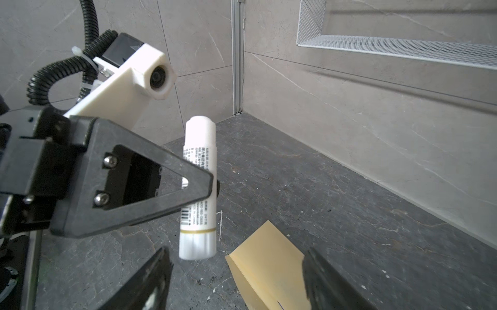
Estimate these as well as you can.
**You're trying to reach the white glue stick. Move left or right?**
left

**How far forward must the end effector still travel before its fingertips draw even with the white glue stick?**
about 2 cm

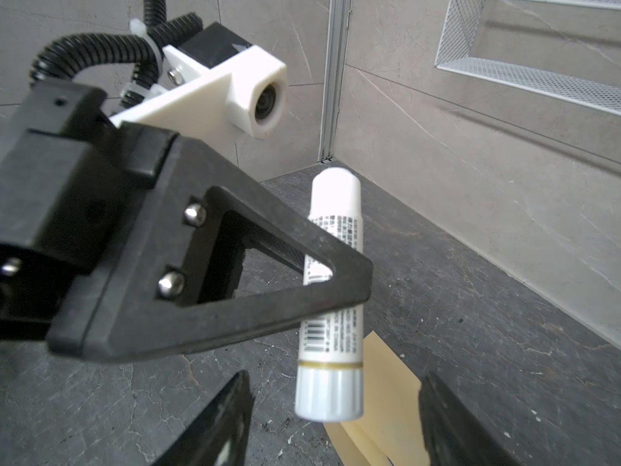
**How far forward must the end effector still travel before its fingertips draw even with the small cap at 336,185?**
about 5 cm

